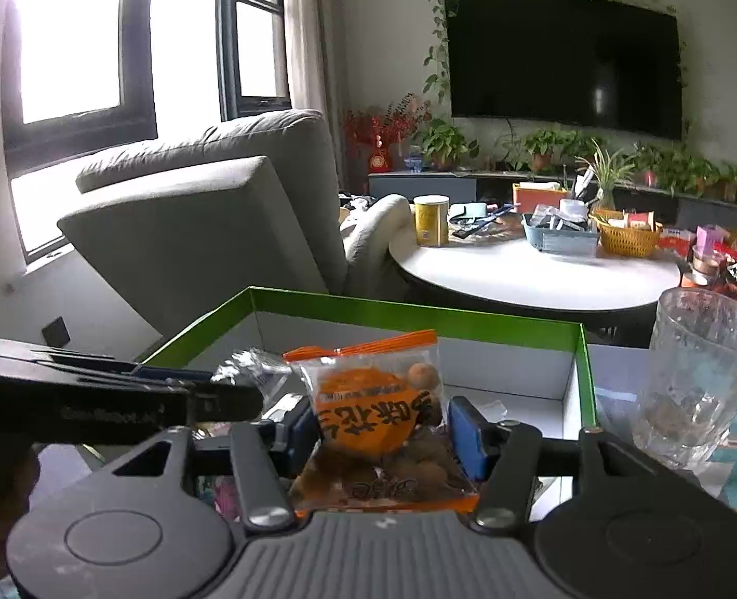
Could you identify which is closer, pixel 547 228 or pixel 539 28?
pixel 547 228

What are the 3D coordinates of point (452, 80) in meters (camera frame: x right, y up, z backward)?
(0.517, 1.399, -2.138)

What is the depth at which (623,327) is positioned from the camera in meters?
0.596

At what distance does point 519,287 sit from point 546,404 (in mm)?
462

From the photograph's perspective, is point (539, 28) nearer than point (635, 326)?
No

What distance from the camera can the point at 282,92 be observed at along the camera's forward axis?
2.142 meters

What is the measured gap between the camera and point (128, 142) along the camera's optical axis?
115.1cm

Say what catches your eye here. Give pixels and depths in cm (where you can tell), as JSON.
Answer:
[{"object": "armchair", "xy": [213, 216], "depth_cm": 52.9}, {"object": "round table", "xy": [514, 279], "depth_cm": 72.1}, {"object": "glass mug", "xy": [701, 377]}, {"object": "open box", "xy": [585, 362], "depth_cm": 20.3}, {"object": "can", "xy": [431, 222], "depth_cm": 91.8}]

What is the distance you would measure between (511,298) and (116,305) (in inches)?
47.57

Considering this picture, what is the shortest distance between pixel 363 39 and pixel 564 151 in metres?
1.500

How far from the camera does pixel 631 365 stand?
290mm

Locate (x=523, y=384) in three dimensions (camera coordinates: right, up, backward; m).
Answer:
(0.116, -0.063, -0.270)

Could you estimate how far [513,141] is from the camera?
87.16 inches

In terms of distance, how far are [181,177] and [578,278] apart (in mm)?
750

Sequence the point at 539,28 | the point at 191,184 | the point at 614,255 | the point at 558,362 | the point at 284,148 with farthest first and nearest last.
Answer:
the point at 539,28 > the point at 614,255 > the point at 284,148 > the point at 191,184 > the point at 558,362

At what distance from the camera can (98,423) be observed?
3.67 inches

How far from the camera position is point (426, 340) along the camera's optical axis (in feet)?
0.494

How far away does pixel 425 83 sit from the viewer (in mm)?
2208
